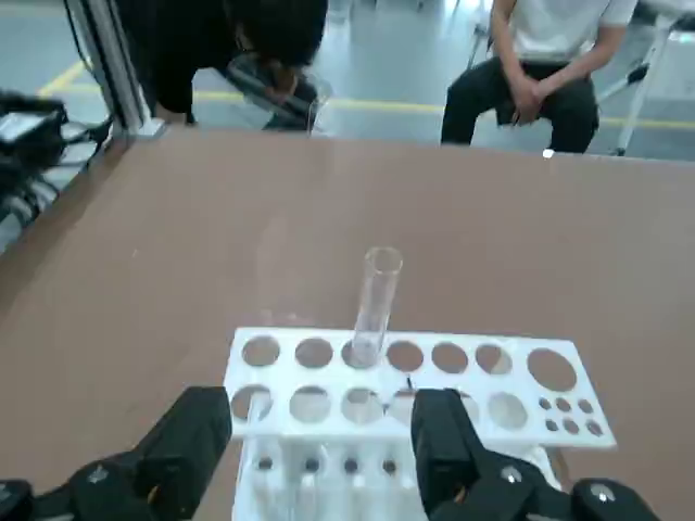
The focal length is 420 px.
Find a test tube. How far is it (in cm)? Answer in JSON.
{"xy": [382, 261], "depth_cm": 20.6}
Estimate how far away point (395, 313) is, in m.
0.413
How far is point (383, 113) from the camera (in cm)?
256.9
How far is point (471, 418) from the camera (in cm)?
23.6
